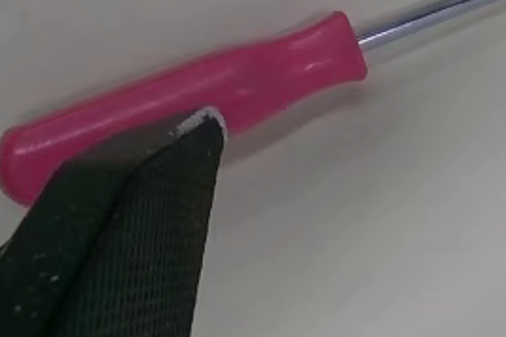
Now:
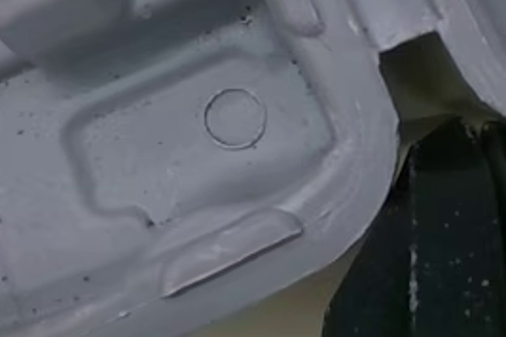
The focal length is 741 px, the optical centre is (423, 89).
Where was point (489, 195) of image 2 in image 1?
on the gripper
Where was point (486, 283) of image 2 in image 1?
on the gripper
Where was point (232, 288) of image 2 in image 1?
out of view
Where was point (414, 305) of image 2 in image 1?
on the gripper
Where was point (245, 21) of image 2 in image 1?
out of view
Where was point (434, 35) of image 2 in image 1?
out of view
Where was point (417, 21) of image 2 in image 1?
out of view
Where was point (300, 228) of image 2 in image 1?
out of view
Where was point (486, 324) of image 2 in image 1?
on the gripper
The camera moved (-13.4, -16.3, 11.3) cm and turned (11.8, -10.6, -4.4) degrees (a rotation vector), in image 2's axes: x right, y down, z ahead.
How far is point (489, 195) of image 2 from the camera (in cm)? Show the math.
Same point in image 1: it moves with the camera, so can't triangulate
Depth ~ 8.1 cm
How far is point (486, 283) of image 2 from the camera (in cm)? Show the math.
Same point in image 1: it moves with the camera, so can't triangulate
Depth ~ 6.6 cm
